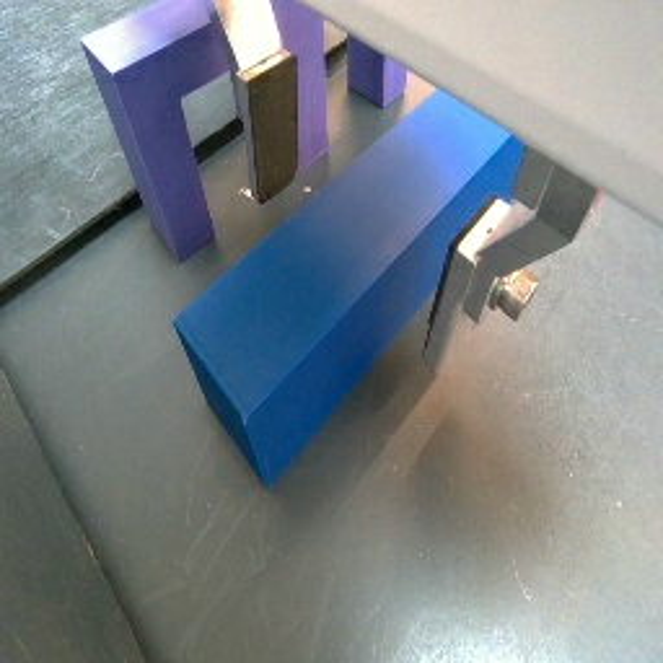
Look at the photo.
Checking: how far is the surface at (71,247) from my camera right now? Close to 0.197 meters.
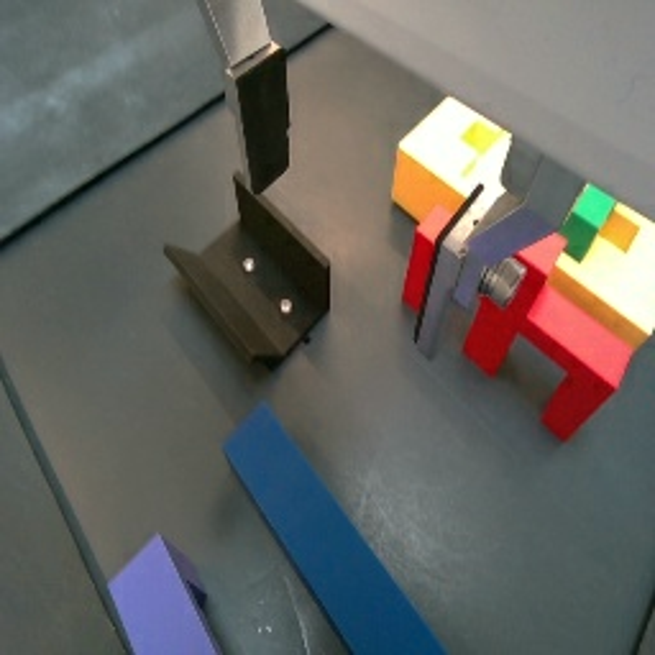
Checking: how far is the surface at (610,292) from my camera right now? Close to 0.301 meters.
